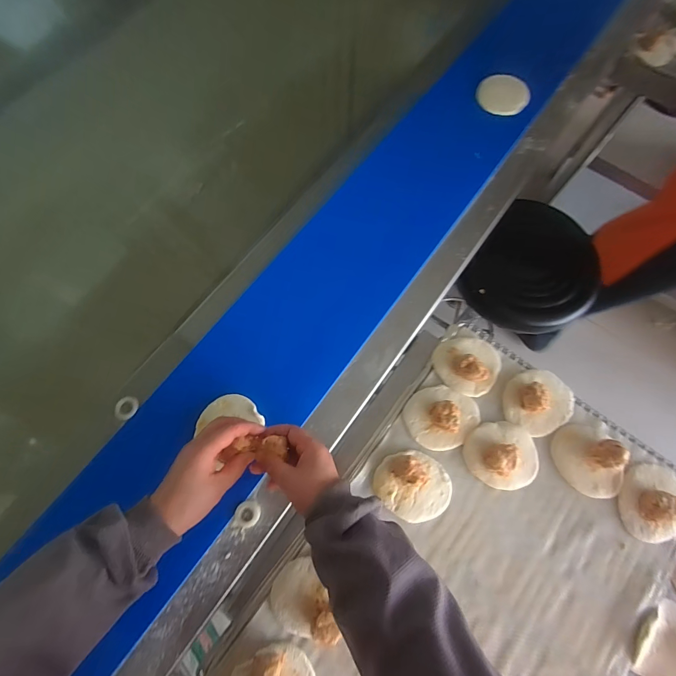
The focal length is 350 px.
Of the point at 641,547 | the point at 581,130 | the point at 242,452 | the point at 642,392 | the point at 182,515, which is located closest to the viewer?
the point at 182,515

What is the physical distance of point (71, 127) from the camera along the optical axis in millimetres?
1555

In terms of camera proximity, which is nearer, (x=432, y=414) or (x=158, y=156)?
(x=432, y=414)

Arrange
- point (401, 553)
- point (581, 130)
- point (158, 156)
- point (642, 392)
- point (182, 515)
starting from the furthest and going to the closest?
point (158, 156) → point (642, 392) → point (581, 130) → point (182, 515) → point (401, 553)

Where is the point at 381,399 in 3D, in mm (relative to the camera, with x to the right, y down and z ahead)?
(70, 99, 559)

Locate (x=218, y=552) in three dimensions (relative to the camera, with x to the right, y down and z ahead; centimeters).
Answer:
(-15.4, 27.5, 44.4)

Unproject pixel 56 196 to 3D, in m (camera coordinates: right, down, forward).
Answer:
(-1.439, -0.725, 1.775)

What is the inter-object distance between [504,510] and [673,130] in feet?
5.369

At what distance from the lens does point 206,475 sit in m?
0.375

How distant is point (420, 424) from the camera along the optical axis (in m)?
0.496

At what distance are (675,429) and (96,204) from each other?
2864 millimetres

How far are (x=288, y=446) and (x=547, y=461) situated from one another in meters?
0.363

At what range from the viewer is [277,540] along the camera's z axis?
0.455 metres

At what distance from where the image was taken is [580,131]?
1.323 metres

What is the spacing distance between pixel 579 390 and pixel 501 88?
141.7cm

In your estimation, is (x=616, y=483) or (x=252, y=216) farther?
(x=252, y=216)

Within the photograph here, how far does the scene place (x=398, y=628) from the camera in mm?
281

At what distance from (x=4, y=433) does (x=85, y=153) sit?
1.259 m

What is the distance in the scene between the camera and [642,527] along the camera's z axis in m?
0.458

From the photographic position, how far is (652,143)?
4.446 feet

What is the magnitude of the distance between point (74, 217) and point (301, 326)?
1.960 meters

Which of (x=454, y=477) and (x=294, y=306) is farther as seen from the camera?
(x=294, y=306)

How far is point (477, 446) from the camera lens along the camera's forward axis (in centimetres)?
48.9
